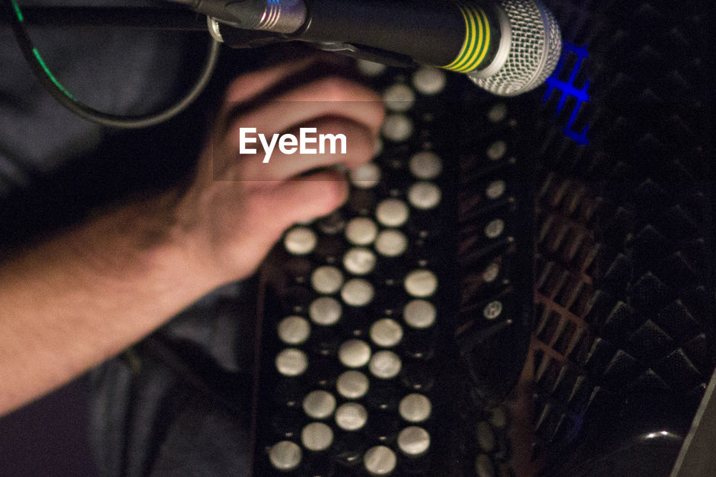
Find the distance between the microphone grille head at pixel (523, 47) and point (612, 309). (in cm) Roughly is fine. 16 centimeters
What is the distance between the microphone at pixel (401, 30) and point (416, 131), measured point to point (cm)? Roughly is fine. 24 centimeters
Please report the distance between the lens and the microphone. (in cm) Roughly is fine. 43 centimeters
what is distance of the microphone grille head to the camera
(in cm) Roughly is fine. 46 centimeters
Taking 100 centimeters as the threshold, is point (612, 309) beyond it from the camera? nope
